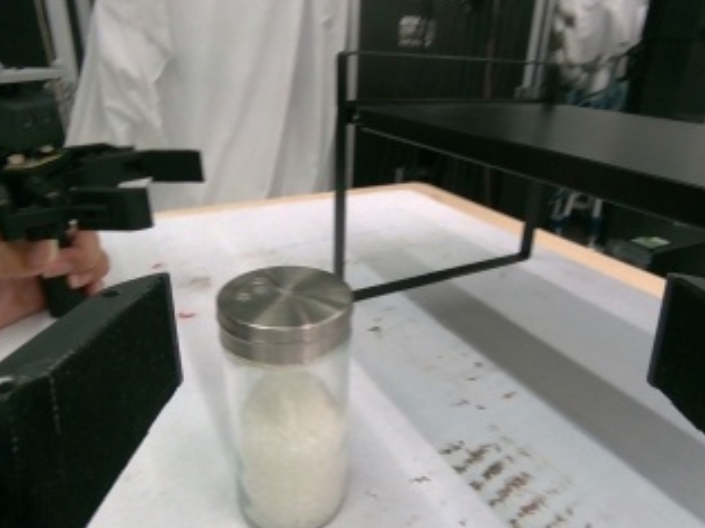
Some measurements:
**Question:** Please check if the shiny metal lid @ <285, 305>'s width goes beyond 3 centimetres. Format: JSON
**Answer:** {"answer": true}

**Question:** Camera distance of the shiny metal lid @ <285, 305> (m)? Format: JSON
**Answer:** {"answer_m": 0.168}

